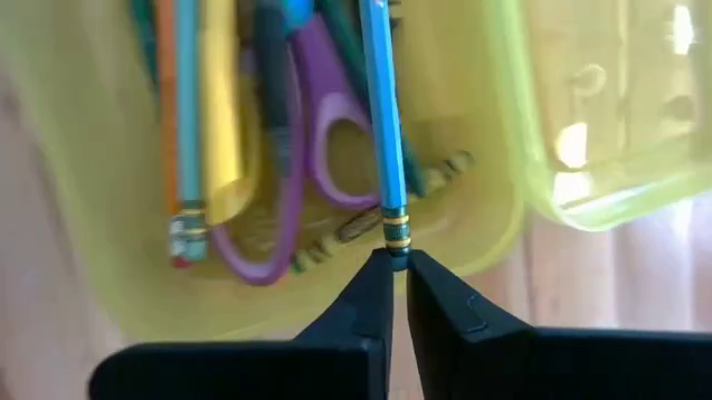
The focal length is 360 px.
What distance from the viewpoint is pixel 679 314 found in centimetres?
18.0

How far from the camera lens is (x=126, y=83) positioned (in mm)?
136

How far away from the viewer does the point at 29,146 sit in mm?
135

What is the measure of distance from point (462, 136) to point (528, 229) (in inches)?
2.15

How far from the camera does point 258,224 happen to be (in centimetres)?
14.3

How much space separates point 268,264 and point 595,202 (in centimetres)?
14.8

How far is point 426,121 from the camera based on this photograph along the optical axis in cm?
15.0

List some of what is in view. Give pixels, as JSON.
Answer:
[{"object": "metal band", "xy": [396, 232]}, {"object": "light blue pencil", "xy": [379, 111]}]

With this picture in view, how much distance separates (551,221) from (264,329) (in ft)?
0.450

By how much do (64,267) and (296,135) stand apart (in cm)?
10.5

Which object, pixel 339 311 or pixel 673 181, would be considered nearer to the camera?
pixel 339 311

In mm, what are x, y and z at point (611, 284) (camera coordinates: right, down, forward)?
(125, 41, 173)

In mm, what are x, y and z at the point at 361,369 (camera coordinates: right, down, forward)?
(1, 17, 35)

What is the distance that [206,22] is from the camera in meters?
0.122

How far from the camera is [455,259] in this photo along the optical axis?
6.15 inches

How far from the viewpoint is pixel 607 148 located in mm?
164

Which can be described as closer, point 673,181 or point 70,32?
point 70,32
